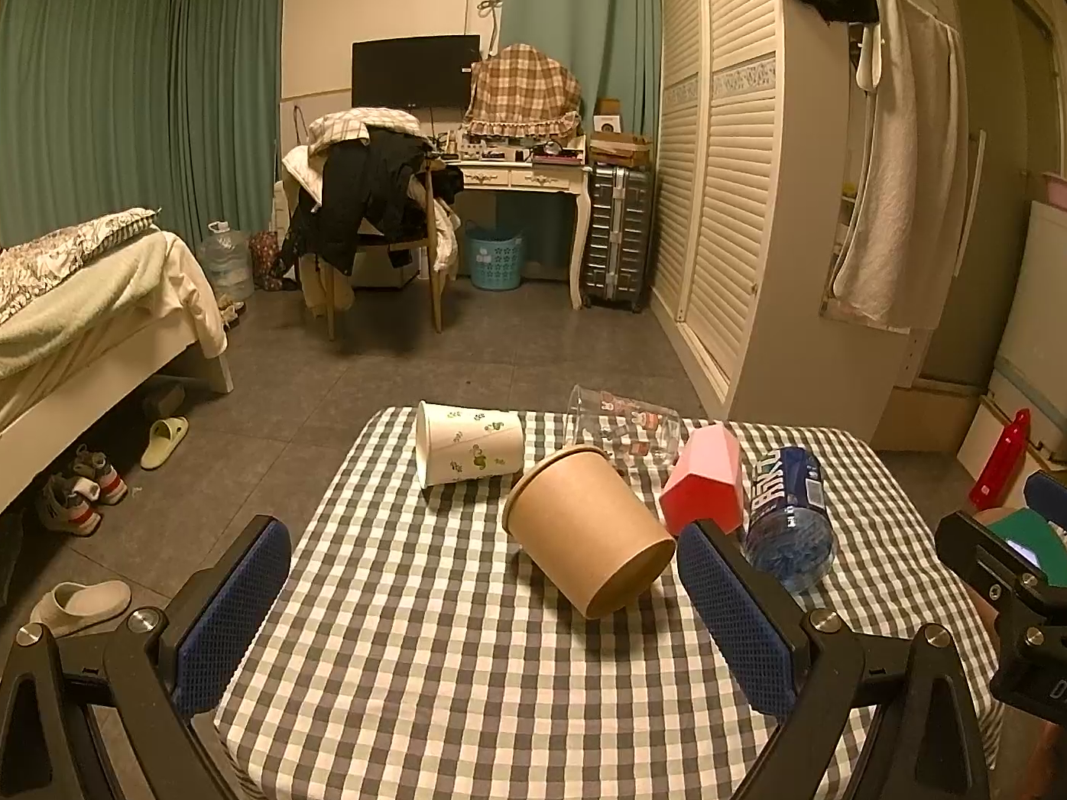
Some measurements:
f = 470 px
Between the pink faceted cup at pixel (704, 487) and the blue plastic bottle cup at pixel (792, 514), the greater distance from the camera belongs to the pink faceted cup.
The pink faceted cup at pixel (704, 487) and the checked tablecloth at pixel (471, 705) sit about 0.219 m from each other.
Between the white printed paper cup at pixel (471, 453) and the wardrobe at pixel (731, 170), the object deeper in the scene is the wardrobe.
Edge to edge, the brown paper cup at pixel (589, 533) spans 0.076 m.
